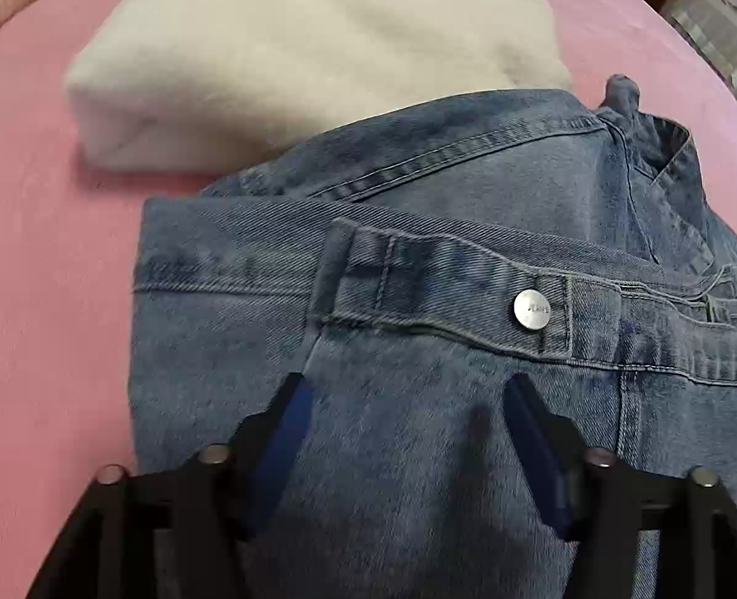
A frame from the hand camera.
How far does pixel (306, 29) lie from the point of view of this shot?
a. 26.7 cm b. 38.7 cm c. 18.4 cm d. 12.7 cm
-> d.
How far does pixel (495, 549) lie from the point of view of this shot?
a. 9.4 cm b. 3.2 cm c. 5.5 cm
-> a.
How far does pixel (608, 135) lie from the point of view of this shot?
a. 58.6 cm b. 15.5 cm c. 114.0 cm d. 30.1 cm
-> b.
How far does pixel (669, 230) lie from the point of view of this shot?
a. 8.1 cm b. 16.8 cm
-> b.
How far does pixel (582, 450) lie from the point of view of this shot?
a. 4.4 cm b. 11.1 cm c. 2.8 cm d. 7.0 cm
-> d.
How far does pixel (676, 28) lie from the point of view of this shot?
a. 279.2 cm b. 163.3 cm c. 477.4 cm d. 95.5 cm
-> d.
